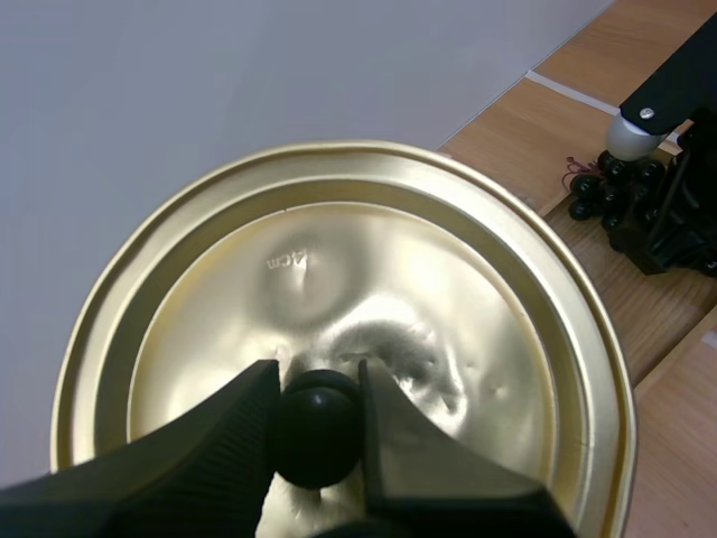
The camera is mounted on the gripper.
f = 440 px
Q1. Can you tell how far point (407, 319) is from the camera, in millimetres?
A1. 142

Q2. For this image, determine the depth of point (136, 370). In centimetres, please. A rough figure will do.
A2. 14

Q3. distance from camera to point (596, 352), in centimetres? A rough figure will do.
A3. 13

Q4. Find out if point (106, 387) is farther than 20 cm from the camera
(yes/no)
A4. no

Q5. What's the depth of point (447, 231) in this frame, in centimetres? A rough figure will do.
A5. 15

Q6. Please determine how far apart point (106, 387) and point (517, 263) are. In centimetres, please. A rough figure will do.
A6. 13

